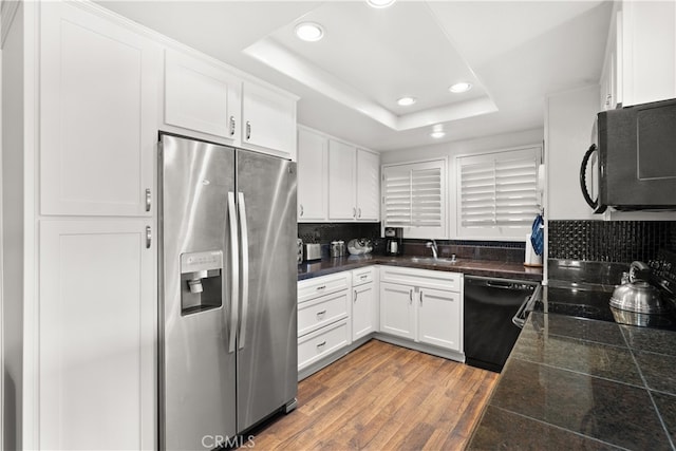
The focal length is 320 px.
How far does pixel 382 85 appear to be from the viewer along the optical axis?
2459 millimetres

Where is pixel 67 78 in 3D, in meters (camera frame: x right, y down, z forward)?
(-1.11, -0.60, 1.30)

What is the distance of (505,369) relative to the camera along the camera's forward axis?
0.84 metres

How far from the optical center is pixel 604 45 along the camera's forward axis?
1.63 meters

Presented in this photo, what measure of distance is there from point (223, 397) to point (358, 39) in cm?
217

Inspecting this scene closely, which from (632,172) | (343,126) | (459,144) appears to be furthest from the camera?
(459,144)

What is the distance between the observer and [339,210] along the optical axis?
348cm

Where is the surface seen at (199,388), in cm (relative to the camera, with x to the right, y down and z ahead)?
(-72, 85, 165)

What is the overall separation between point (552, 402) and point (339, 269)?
7.40 ft

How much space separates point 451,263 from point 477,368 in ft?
3.24

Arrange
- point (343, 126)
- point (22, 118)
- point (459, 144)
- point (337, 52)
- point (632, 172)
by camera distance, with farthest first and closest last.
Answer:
point (459, 144) → point (343, 126) → point (337, 52) → point (22, 118) → point (632, 172)

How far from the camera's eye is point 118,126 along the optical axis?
1.44 metres

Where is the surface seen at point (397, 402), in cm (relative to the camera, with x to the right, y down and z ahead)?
(43, 129, 231)

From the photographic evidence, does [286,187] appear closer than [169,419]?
No

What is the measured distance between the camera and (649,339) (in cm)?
106

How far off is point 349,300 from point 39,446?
7.30ft

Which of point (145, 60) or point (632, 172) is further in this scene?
point (145, 60)

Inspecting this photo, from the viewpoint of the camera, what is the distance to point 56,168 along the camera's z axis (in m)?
1.27

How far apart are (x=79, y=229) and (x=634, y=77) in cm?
223

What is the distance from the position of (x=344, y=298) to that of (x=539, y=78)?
7.40 ft

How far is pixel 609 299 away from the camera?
1584 millimetres

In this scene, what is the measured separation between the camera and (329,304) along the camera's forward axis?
111 inches

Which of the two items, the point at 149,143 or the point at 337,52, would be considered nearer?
the point at 149,143
